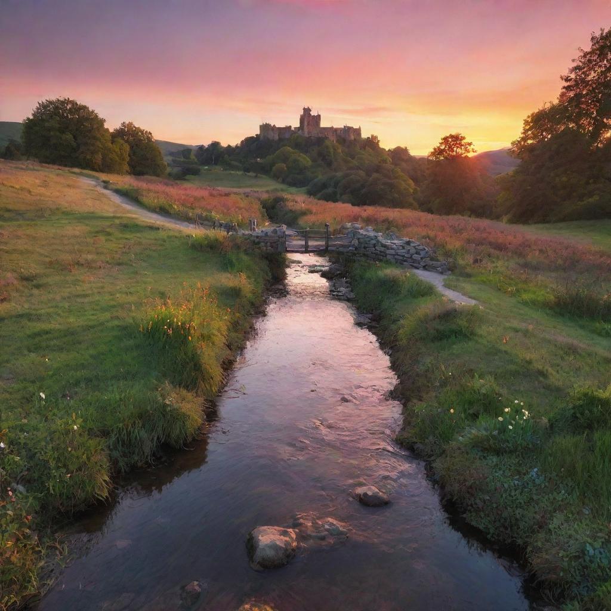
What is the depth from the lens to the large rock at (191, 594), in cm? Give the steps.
Edges: (190, 581), (190, 607)
Real span across the view ≈ 35.7 cm
Span in the image = 607 - 581 = 26 px
Focal length ≈ 440 px
Distance from the camera = focal length * real span / span in the image = 440 * 35.7 / 26 = 604.2 cm
